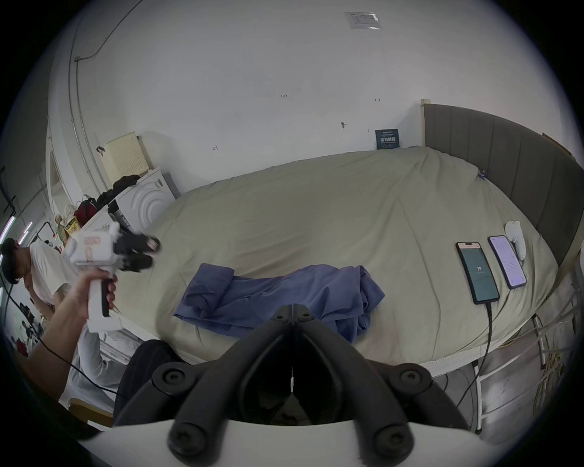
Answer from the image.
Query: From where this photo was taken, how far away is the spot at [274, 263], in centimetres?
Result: I'd estimate 41.7 centimetres.
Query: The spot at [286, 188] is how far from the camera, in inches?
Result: Close to 29.6 inches.
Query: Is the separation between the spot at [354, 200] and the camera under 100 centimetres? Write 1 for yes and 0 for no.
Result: 1
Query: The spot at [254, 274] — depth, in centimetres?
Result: That's 40.2 centimetres.
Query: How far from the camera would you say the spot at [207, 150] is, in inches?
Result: Its depth is about 48.1 inches.
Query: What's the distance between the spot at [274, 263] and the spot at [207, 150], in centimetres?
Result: About 129.2 centimetres apart.
